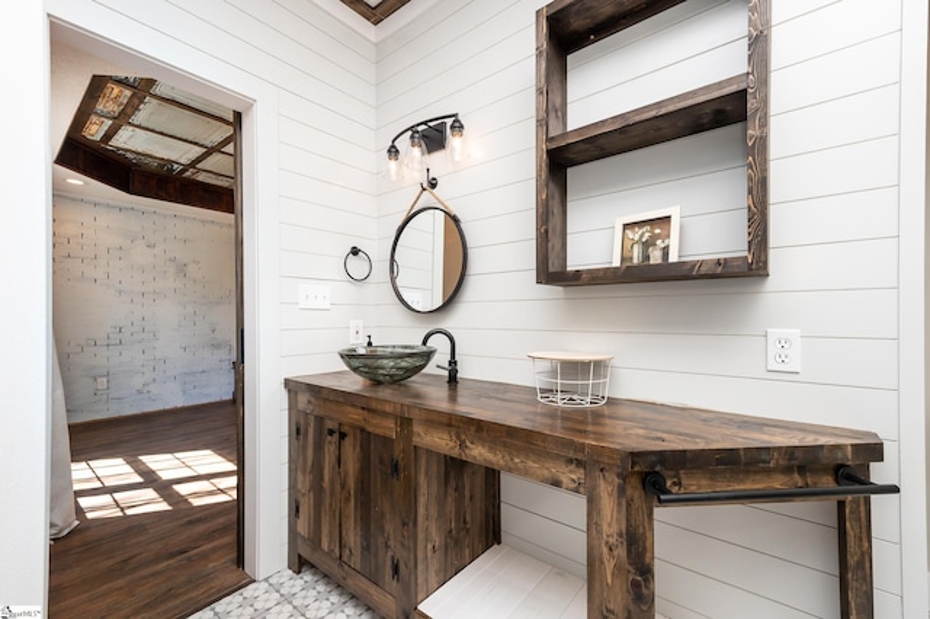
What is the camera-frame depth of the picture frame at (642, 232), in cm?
146.1
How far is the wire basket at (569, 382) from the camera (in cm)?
159.6
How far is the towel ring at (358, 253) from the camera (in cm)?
232.0
